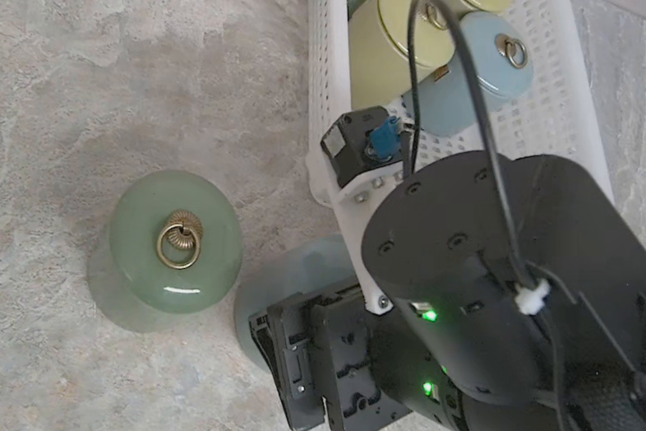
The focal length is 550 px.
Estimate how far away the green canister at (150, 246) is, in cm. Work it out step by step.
True span: about 7.4 cm
Endpoints: (107, 224), (231, 287)
Span in pixels = sqrt((231 - 107)^2 + (287 - 224)^2) = 139 px
Distance = focal length * true span / span in pixels = 550 * 7.4 / 139 = 29.3 cm
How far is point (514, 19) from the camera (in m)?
0.540
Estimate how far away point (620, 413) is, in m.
0.152
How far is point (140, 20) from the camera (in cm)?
43.7
